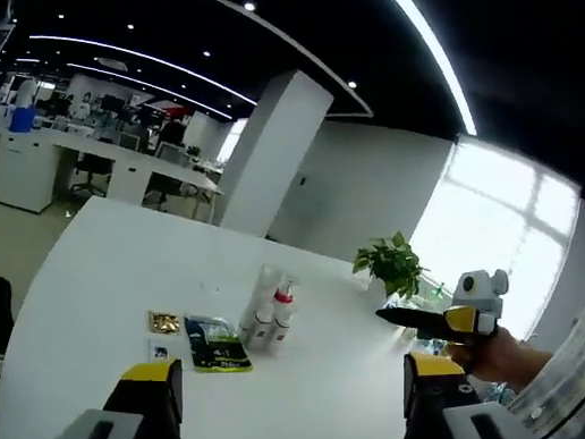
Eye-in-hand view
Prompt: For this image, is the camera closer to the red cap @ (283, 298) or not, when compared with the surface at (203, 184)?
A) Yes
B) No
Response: A

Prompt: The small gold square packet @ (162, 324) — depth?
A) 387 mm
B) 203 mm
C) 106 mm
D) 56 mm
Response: A

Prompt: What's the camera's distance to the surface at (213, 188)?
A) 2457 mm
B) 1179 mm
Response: A

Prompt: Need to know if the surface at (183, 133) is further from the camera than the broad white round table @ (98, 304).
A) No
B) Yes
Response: B

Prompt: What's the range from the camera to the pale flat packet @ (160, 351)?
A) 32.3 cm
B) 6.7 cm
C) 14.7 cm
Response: A

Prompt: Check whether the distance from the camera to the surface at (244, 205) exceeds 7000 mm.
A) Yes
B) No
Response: B

